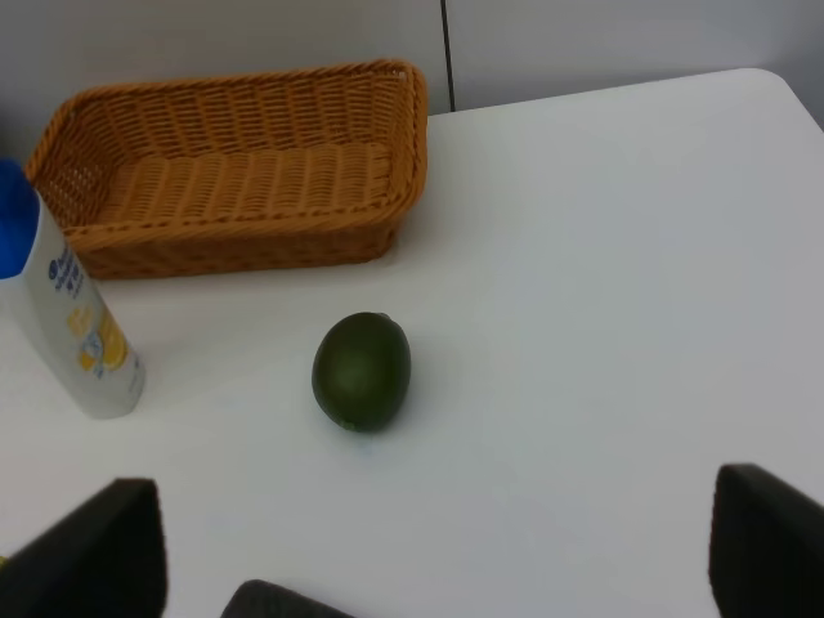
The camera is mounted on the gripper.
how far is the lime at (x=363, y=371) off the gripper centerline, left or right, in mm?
Left: 22 millimeters.
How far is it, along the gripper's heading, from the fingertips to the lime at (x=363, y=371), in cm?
28.5 centimeters.
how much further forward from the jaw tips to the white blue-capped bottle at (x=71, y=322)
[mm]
293 millimeters.
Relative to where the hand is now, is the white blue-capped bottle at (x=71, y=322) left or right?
Left.
